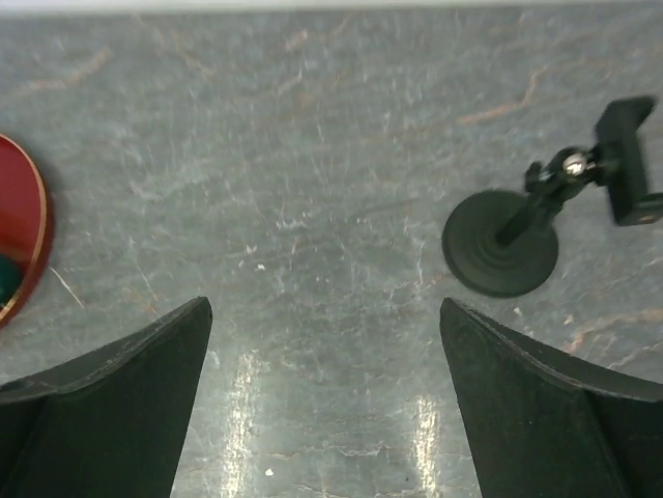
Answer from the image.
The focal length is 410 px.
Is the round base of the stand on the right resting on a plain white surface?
No, the base is resting on a grey surface with a veined, marble-like pattern.

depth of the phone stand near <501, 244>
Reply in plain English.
Measured from the camera, the phone stand near <501, 244> is 40.0 cm away.

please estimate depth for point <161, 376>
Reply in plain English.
The camera sees point <161, 376> at a depth of 10.6 cm.

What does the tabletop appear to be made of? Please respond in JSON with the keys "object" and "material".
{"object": "tabletop", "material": "marble or marble-effect stone"}

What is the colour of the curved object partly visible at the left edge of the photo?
The curved object at the left edge is red.

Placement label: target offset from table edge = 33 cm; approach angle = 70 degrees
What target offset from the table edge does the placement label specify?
33 cm

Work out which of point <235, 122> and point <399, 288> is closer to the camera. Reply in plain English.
Of point <235, 122> and point <399, 288>, nearest the camera position is point <399, 288>.

